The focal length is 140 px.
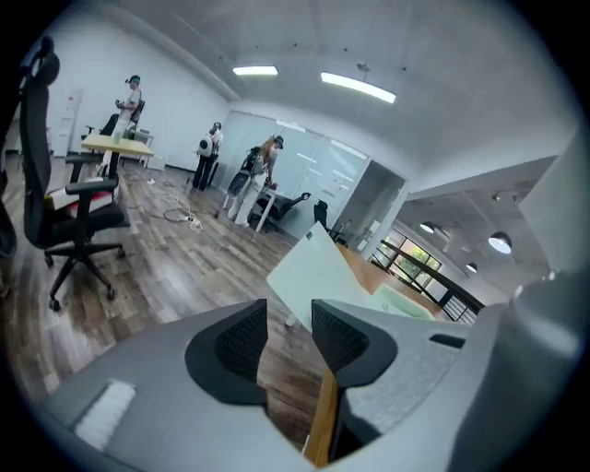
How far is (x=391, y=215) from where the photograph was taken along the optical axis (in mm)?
2510

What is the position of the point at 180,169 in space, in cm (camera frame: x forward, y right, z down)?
(316.6, -325.4, -183.6)

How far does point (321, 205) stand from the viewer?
268.4 centimetres

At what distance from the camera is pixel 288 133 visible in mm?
2896

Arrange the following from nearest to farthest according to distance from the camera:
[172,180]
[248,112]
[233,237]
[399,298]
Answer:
[399,298] → [233,237] → [172,180] → [248,112]

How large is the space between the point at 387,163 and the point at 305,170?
1.773 meters

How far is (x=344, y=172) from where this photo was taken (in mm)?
2715

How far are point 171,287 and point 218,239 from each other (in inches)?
35.81

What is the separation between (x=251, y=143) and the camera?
3.179 metres

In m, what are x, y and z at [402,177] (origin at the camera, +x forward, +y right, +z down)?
(2.326, 2.284, -1.142)

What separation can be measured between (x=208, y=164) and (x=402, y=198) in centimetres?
415.5

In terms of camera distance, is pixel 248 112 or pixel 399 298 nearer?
pixel 399 298

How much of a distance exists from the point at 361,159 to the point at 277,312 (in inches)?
122.56

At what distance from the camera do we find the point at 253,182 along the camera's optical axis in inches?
79.15

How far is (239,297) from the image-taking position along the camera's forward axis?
108.6 cm

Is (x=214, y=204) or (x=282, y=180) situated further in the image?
(x=282, y=180)

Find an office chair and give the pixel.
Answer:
(38, 157)

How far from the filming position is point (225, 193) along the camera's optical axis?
345.7cm
